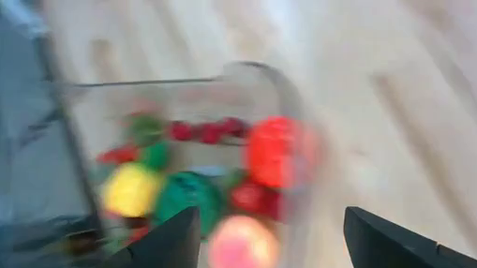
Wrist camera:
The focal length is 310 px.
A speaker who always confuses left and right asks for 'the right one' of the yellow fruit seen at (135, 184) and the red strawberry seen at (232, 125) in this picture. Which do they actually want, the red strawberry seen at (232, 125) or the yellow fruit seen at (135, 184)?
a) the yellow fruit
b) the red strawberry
a

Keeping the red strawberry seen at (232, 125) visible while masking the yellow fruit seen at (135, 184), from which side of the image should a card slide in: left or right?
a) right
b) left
b

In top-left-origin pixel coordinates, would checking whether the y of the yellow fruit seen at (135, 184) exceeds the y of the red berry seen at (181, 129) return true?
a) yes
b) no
a

